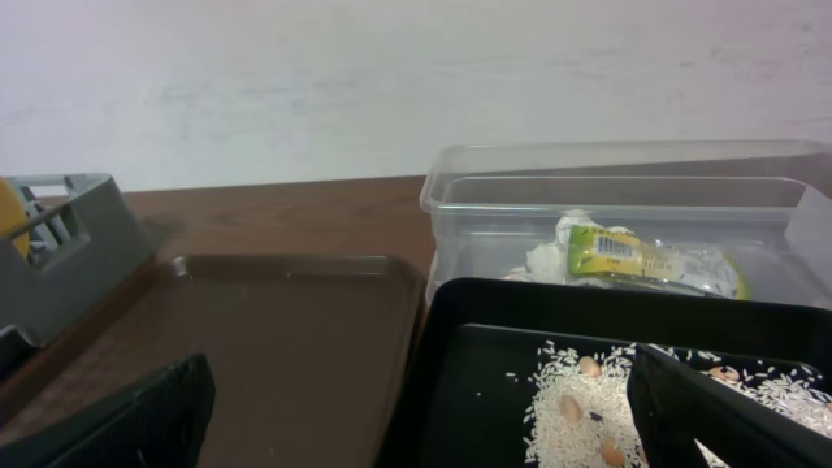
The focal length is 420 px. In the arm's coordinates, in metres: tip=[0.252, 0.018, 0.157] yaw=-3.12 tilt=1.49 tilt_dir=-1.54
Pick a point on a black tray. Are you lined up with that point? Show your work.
Black tray: pixel (458, 428)
Spot straight below the gripper: below the picture
Offset right in the picture ~ 0.008 m
Offset up in the picture ~ 0.107 m
Picture right, in the arm's axes = (cos(yaw), sin(yaw)) = (cos(-3.12), sin(-3.12)) = (-1.000, -0.022)
Picture up, in the arm's axes = (-sin(yaw), cos(yaw)) = (0.022, -1.000)
Move = offset right * picture right + offset up * picture up = 0.008 * (-1.000, -0.022) + 0.107 * (0.022, -1.000) = (-0.006, -0.107) m
Goal = tip + move = (0.252, 0.018) + (-0.006, -0.107) = (0.246, -0.089) m
Length of the move = sqrt((-0.006)**2 + (-0.107)**2) = 0.107 m
Lined up (within 0.02 m)? 0.107 >= 0.02, so no
